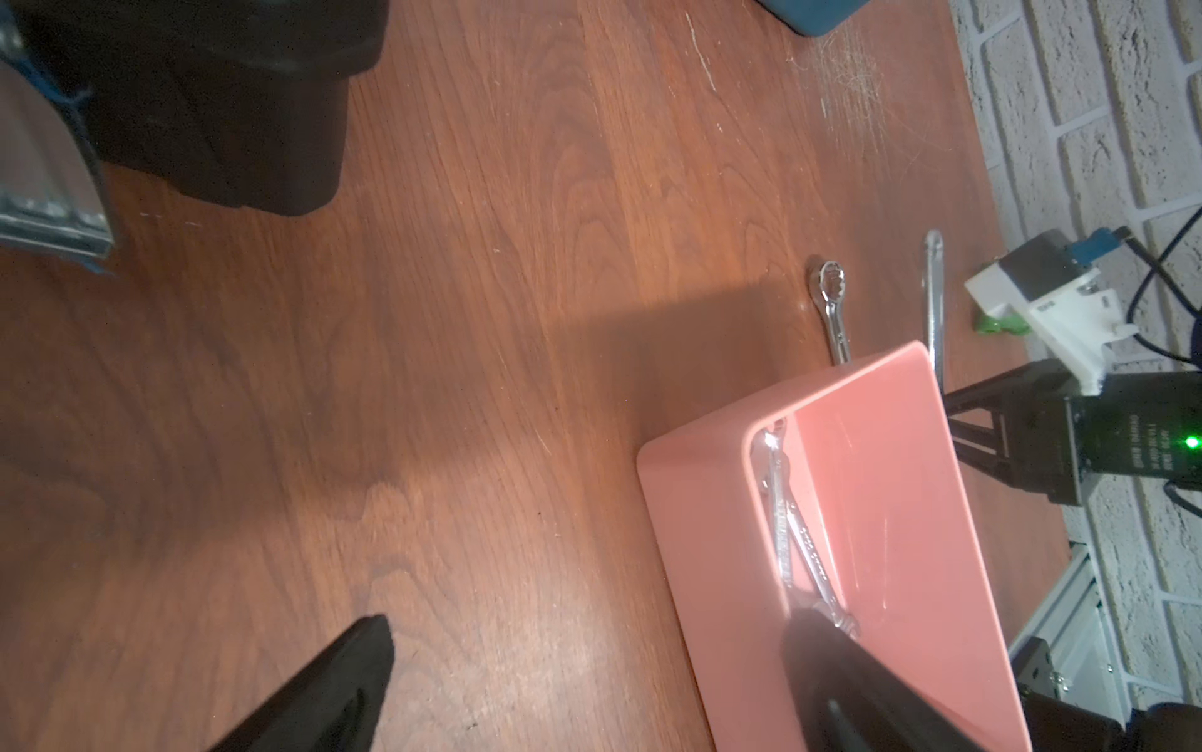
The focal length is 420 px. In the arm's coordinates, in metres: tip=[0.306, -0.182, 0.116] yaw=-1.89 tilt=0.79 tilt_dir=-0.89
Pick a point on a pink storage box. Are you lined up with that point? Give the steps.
Pink storage box: at (878, 489)
Spot straight below the gripper: (482, 541)
Offset right in the picture ≈ 0.234 m
Offset up in the picture ≈ 0.015 m
Picture right, in the arm's axes = (cos(yaw), sin(yaw)) = (cos(-1.89), sin(-1.89)) = (-0.314, -0.949)
Picture up, in the arm's axes = (-sin(yaw), cos(yaw)) = (0.949, -0.314)
Move = offset right × picture right + offset up × picture up = 0.234 × (-0.314, -0.949) + 0.015 × (0.949, -0.314) = (-0.059, -0.227) m
Goal = tip + move = (0.306, -0.182) + (-0.059, -0.227) = (0.247, -0.409) m
Length of the move = √((-0.059)² + (-0.227)²) = 0.235 m
Lined up (within 0.02 m)? 0.235 ≥ 0.02, so no
